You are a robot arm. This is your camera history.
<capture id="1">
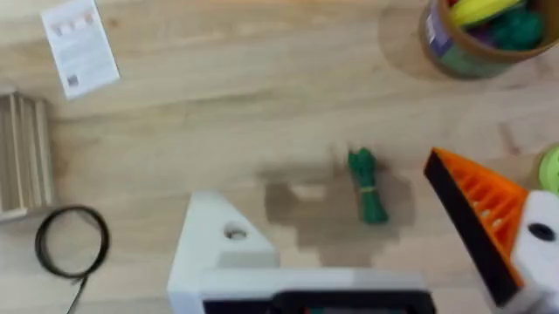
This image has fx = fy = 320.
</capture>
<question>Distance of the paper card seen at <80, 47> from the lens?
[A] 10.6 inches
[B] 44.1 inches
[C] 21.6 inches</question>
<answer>[C]</answer>
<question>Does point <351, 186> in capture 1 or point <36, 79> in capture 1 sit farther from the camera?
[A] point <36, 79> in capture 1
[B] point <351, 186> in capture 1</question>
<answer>[A]</answer>
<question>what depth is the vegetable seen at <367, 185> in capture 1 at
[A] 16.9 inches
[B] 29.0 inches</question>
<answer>[A]</answer>
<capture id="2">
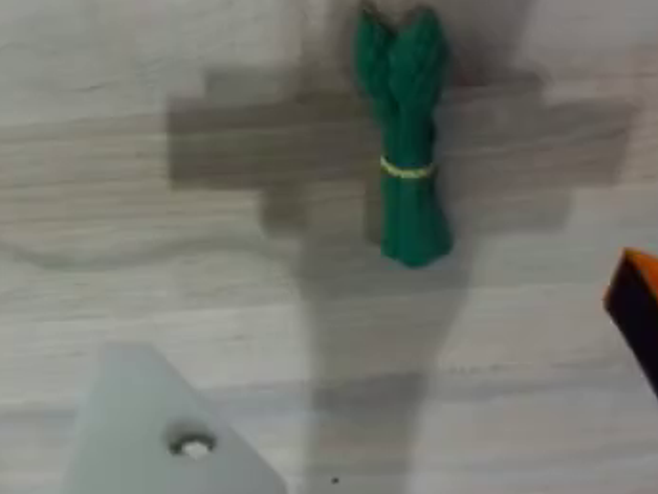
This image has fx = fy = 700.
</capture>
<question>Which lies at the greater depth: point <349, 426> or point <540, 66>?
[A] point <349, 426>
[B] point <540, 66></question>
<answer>[A]</answer>
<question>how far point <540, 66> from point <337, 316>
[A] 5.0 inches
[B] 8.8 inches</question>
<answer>[A]</answer>
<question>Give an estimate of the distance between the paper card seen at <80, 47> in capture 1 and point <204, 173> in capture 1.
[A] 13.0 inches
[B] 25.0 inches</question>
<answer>[A]</answer>
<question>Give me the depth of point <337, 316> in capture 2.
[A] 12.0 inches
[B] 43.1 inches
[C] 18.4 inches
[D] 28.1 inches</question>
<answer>[A]</answer>
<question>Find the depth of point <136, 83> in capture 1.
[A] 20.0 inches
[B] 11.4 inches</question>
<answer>[A]</answer>
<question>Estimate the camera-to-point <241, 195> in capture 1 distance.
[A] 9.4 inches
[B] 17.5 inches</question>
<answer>[B]</answer>
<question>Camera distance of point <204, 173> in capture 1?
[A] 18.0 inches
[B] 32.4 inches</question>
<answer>[A]</answer>
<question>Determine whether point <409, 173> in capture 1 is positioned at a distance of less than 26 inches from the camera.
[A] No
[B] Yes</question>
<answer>[B]</answer>
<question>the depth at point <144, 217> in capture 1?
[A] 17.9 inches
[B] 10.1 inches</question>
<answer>[A]</answer>
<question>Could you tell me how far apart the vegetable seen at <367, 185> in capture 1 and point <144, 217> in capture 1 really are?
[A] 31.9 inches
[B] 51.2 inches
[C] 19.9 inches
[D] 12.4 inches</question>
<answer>[D]</answer>
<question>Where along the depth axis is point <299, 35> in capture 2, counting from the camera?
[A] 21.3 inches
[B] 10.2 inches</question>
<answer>[B]</answer>
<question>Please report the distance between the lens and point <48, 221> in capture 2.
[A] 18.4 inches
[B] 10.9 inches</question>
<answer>[B]</answer>
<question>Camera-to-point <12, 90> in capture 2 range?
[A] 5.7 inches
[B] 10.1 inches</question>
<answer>[B]</answer>
